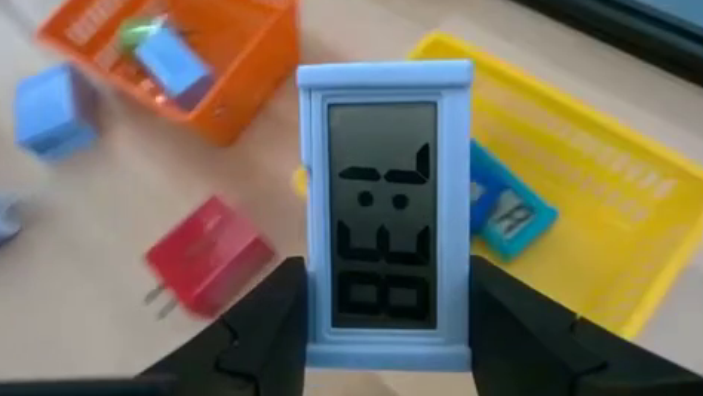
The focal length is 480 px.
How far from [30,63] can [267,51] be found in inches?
9.21

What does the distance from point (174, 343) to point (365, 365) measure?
0.674 ft

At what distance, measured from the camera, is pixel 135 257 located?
295mm

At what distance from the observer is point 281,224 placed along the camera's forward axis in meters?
0.287

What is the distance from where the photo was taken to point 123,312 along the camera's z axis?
28.1cm

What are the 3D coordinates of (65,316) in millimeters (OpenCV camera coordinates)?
(-173, 72, 286)

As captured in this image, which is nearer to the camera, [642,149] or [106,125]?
[642,149]

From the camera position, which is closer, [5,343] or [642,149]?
[642,149]

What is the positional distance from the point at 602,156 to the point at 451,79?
17.0cm

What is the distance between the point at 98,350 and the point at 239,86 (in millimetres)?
174

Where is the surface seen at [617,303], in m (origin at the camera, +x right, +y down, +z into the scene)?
(0.112, 0.044, 0.203)

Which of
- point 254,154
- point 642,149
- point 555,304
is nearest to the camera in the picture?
point 555,304

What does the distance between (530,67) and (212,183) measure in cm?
21.3

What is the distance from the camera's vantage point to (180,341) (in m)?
0.268

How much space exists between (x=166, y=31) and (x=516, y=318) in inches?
11.70

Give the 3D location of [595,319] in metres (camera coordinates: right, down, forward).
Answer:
(0.108, 0.054, 0.215)

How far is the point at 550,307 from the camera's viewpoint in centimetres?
7.8

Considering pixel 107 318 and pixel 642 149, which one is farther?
pixel 107 318

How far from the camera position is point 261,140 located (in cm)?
31.5

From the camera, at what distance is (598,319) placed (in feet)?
0.693

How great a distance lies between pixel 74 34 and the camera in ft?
1.088

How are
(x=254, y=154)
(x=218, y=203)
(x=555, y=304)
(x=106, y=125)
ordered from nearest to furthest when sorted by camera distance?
(x=555, y=304) → (x=218, y=203) → (x=254, y=154) → (x=106, y=125)

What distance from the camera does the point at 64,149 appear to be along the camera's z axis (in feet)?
1.097
